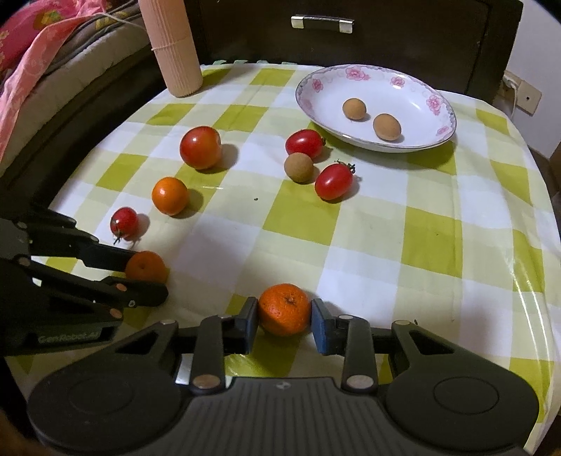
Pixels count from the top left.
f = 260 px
If I'm looking through this camera, how far away is the spot at pixel x=228, y=328? Measure in m.
Relative to the camera, the spot at pixel x=228, y=328 sits at a depth of 0.101m.
Is the spot at pixel x=230, y=95 nearer the camera than the spot at pixel x=254, y=151, or is it the reverse?
Of the spot at pixel x=230, y=95 and the spot at pixel x=254, y=151, the camera is closer to the spot at pixel x=254, y=151.
How far apart are the spot at pixel x=228, y=328 and the spot at pixel x=230, y=95 in real space, point to point? Measure in m.
The actual distance between the spot at pixel x=228, y=328 and the spot at pixel x=230, y=95 is close to 0.331m.
Is the spot at pixel x=306, y=229 more than 0.12m from where the picture was taken?
Yes.
Estimate the distance that separates the spot at pixel x=306, y=229 and the spot at pixel x=452, y=172. Measure in m.
The segment joining the spot at pixel x=306, y=229 and the spot at pixel x=452, y=172 has a length of 0.169m.
Which is the more distant of the spot at pixel x=366, y=84 and the spot at pixel x=452, y=172?
Seen from the camera, of the spot at pixel x=366, y=84 and the spot at pixel x=452, y=172 the further one is the spot at pixel x=366, y=84.
Need depth of the spot at pixel x=165, y=146 from the camera. Measure in m.
From where the picture was taken, the spot at pixel x=165, y=146 is about 0.275m away.
